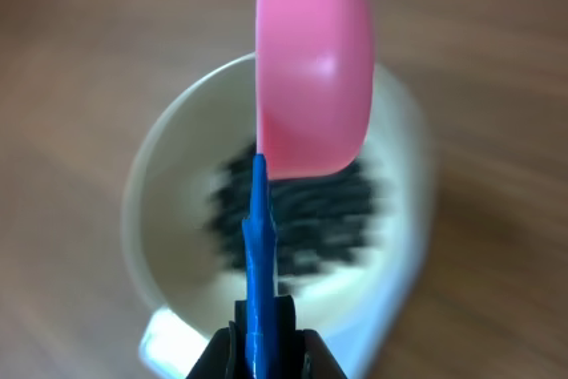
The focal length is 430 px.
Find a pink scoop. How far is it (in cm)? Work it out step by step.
Position in the image: (314, 20)
Opposite edges: (256, 68), (373, 68)
Size in pixels = 373 − 256 = 117 px
Real size ≈ 3.4 cm
Depth = focal length × real size / size in pixels = 430 × 3.4 / 117 = 12.5 cm
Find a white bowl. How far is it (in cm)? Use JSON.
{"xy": [204, 128], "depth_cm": 28.3}
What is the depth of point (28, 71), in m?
0.533
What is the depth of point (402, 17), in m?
0.338
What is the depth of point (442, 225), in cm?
28.2
